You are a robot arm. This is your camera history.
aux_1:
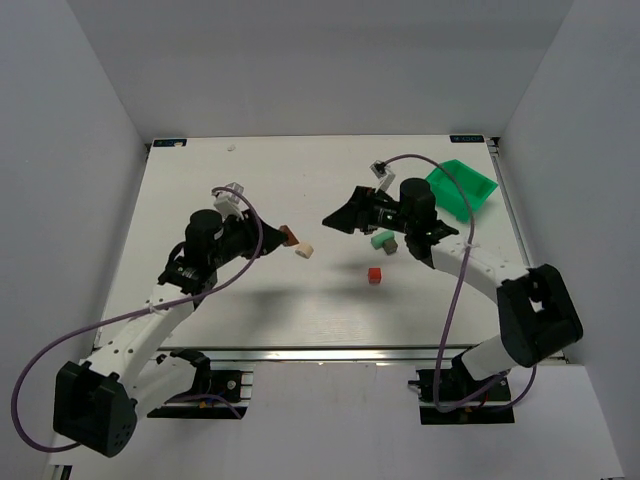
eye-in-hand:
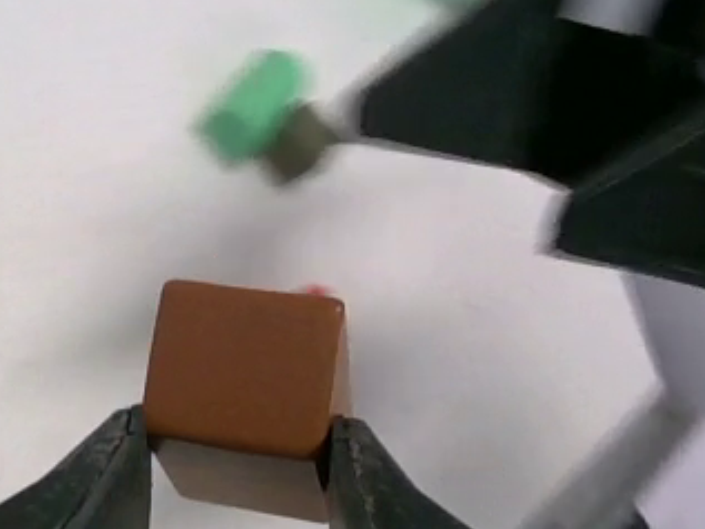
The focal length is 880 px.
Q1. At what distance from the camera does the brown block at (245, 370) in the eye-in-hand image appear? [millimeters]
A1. approx. 135 mm

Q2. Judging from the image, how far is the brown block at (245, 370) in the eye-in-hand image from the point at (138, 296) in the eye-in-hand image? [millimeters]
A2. approx. 249 mm

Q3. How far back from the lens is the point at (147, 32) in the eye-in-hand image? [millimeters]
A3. approx. 413 mm

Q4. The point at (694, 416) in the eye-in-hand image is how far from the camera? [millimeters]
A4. approx. 775 mm

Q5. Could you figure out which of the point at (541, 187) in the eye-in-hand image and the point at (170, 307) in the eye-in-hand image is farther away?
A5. the point at (541, 187) in the eye-in-hand image

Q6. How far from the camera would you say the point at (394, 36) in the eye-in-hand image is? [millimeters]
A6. approx. 563 mm

